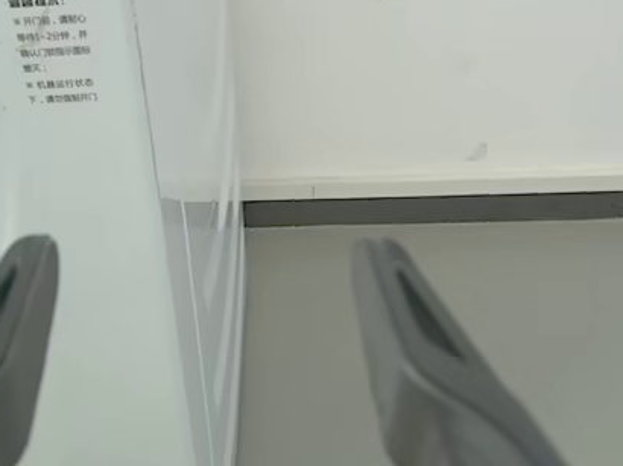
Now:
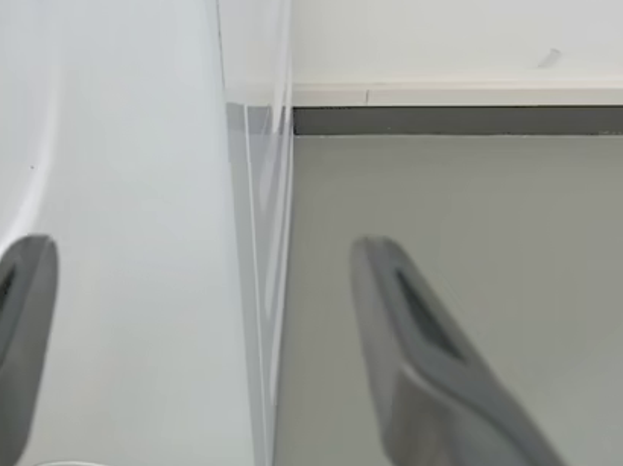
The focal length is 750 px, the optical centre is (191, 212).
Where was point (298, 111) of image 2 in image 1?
[247, 205]
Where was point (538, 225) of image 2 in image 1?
[478, 307]
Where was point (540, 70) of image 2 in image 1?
[471, 162]
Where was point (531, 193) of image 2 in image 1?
[469, 277]
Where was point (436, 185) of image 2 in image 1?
hidden
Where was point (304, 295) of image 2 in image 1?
[259, 382]
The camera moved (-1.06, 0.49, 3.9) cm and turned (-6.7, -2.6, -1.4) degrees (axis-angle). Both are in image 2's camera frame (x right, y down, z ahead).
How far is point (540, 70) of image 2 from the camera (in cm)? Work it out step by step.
In image 1: (471, 162)
Lens distortion: small
Corrected for the turn = (471, 162) rotated by (6.7, 2.6, 1.4) degrees = (517, 79)
Parallax in x = 517 - 540 = -23 px
Pixels from centre = 517 - 191 = 326 px
Depth = (focal length · move right - pixels from centre · move ahead) / parallax = (750 · (-1.06) - 326 · 3.9) / (-23) = (-795 - 1271.4) / (-23) = -2066.4 / (-23) = 89.8 cm
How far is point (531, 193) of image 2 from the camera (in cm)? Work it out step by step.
In image 1: (469, 277)
Lens distortion: small
Corrected for the turn = (469, 277) rotated by (6.7, 2.6, 1.4) degrees = (507, 197)
Parallax in x = 507 - 531 = -24 px
Pixels from centre = 507 - 191 = 316 px
Depth = (focal length · move right - pixels from centre · move ahead) / parallax = (750 · (-1.06) - 316 · 3.9) / (-24) = (-795 - 1232.4) / (-24) = -2027.4 / (-24) = 84.5 cm
